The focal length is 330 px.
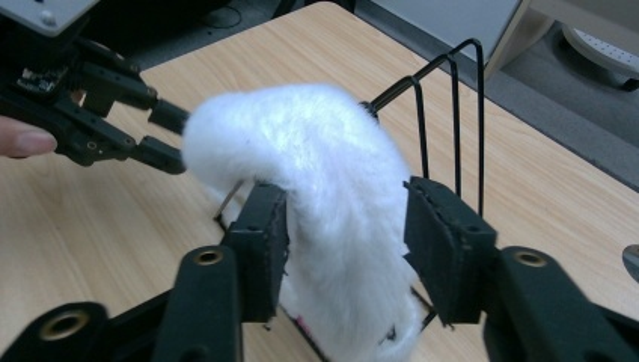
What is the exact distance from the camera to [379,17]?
1.572m

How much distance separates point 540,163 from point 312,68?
30.3 cm

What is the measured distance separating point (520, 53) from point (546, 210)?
1481mm

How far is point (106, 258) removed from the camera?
0.925 feet

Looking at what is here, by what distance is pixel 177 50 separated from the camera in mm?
1411

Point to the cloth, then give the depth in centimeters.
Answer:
(324,174), 12.8 centimeters

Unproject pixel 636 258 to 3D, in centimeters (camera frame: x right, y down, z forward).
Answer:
(30.5, 7.3, 31.2)

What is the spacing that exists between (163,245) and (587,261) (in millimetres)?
395

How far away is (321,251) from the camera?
0.125 m

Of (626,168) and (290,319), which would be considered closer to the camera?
(290,319)

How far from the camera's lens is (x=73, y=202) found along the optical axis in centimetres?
31.0

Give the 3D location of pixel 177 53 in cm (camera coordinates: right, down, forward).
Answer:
(-60.8, -55.4, 140.3)

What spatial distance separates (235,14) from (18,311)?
164.2 centimetres

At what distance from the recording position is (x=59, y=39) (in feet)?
0.609

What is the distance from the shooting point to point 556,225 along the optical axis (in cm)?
32.8

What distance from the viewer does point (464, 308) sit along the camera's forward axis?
7.5 cm

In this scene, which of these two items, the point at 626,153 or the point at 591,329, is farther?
the point at 626,153

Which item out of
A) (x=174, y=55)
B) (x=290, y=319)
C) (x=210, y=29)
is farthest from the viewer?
(x=210, y=29)
